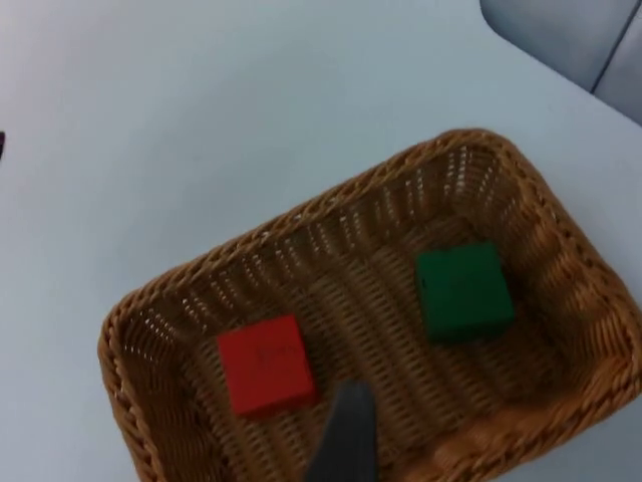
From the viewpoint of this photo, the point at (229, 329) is 17 in away.
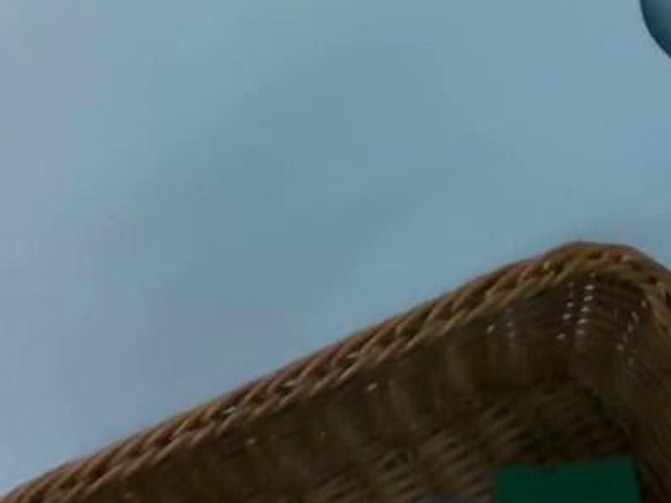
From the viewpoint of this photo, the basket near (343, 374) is 15 in away.
